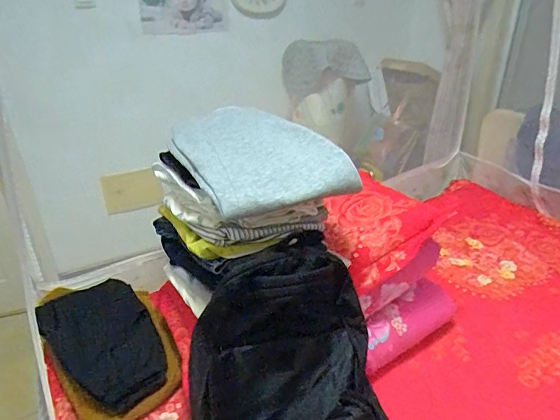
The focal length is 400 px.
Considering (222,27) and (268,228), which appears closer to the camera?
(268,228)

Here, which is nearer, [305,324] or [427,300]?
[305,324]

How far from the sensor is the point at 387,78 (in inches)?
100.06

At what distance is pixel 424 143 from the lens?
94.71 inches

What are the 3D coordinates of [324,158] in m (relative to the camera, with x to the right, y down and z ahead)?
(0.085, -0.100, 0.767)

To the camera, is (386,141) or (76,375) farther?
(386,141)

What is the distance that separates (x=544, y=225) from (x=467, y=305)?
60.6 cm

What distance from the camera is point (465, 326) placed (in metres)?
1.072

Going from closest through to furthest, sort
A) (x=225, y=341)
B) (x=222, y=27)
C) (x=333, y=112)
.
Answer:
1. (x=225, y=341)
2. (x=333, y=112)
3. (x=222, y=27)

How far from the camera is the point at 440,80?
2.329 metres

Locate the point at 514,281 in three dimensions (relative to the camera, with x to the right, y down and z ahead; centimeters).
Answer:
(73.5, 22.5, 125.5)

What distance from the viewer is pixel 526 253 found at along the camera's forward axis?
137.3 centimetres

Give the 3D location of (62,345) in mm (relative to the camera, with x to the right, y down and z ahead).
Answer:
(-504, 315, 931)

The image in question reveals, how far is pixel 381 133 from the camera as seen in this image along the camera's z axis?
99.16 inches

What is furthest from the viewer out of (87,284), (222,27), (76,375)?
(222,27)

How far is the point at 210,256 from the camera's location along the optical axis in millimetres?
734

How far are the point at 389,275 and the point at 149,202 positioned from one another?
1.517 m

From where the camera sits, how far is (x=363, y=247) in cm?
89.6

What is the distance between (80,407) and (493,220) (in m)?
1.468

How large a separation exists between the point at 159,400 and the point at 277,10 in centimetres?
226.4

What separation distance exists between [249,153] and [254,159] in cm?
2.8

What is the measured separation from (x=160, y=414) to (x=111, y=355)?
178 millimetres

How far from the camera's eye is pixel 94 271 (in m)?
1.234
